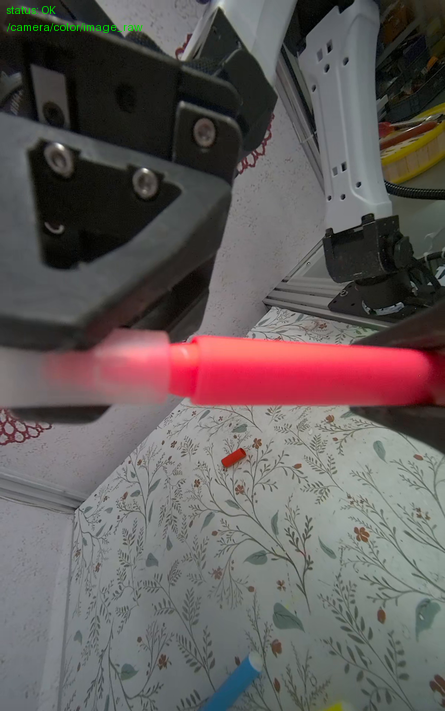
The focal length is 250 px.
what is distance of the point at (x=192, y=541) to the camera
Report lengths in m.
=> Around 0.38 meters.
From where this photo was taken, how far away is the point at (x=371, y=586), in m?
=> It's 0.24 meters away.
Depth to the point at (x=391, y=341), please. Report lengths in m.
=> Roughly 0.06 meters from the viewpoint.
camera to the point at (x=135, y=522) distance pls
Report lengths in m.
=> About 0.48 meters from the camera.
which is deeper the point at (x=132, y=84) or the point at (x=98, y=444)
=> The more distant is the point at (x=98, y=444).
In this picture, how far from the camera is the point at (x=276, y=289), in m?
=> It's 0.67 meters away.
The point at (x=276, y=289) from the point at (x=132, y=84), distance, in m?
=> About 0.63 meters, straight-line.
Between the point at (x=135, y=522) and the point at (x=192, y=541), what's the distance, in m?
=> That's roughly 0.15 meters.
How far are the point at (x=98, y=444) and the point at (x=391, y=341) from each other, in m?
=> Around 0.71 meters, point to point.
